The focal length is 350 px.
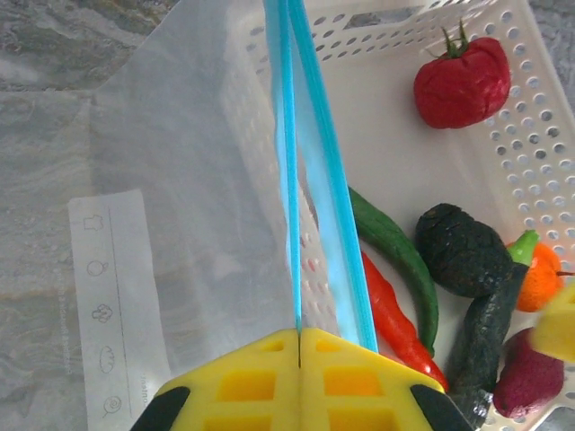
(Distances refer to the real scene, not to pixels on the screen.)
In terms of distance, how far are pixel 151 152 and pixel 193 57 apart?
79mm

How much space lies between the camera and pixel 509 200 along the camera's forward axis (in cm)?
34.2

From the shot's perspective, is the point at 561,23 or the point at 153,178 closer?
the point at 153,178

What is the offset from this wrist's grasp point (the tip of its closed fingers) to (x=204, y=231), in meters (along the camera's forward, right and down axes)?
(0.147, -0.061, -0.025)

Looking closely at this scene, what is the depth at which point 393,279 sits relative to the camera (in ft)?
0.930

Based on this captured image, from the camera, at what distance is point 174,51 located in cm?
25.1

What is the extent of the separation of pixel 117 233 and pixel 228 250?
71 mm

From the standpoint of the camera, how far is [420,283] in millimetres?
274

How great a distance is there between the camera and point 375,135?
303 millimetres

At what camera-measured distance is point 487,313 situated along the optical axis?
0.912ft

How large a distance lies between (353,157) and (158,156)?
0.494 feet

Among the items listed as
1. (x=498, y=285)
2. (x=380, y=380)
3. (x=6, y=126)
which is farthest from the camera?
(x=498, y=285)

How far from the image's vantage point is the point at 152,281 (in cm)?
22.3

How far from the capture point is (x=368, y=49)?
0.296 m

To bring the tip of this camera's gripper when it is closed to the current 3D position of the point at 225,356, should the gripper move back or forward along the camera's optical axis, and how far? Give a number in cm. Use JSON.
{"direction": "back", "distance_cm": 1.8}

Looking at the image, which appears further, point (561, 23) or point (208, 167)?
point (561, 23)

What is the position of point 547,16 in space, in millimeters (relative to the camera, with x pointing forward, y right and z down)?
(433, 317, -247)

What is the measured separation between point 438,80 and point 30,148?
0.958ft

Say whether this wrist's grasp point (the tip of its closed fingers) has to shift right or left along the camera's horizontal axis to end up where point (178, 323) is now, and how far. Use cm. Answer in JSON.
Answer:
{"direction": "left", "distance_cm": 7.4}

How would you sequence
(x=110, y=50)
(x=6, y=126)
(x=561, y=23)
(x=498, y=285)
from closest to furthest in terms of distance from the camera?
(x=6, y=126) < (x=110, y=50) < (x=498, y=285) < (x=561, y=23)

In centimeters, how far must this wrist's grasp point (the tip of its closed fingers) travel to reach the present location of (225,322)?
15.5

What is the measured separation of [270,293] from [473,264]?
0.151 m

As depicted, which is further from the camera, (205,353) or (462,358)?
(462,358)

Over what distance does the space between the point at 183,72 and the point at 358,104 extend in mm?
143

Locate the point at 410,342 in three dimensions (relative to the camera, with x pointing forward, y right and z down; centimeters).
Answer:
(26.1, 8.8, 9.4)

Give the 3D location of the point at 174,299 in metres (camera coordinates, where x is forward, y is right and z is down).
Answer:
(0.227, -0.075, 0.054)

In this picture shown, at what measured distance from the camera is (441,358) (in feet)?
0.960
